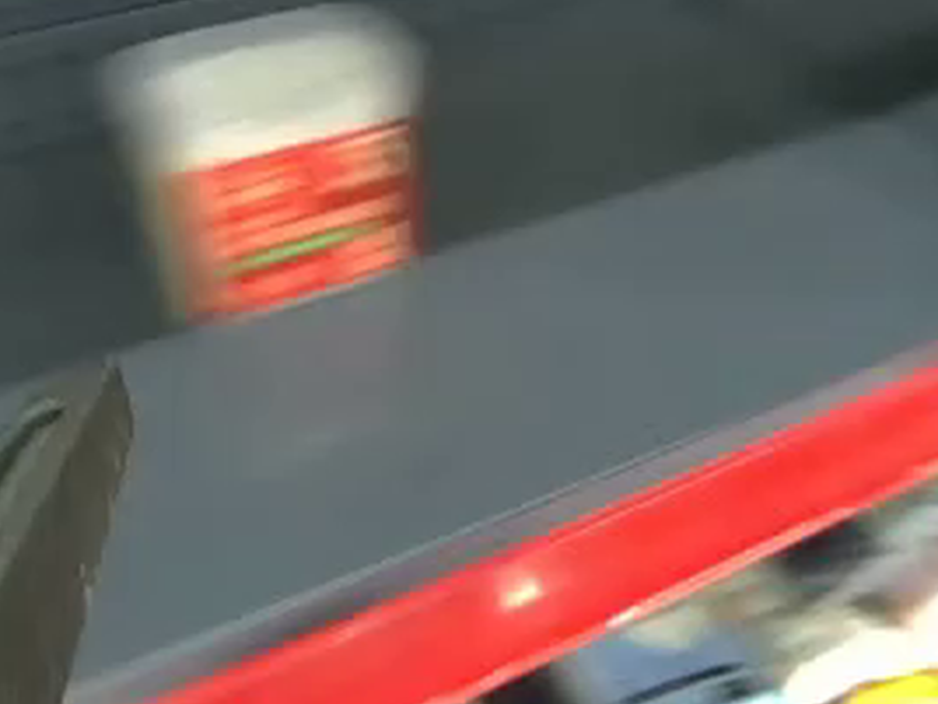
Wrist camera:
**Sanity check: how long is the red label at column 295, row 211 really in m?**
0.076 m

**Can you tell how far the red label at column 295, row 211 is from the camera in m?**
0.377 m

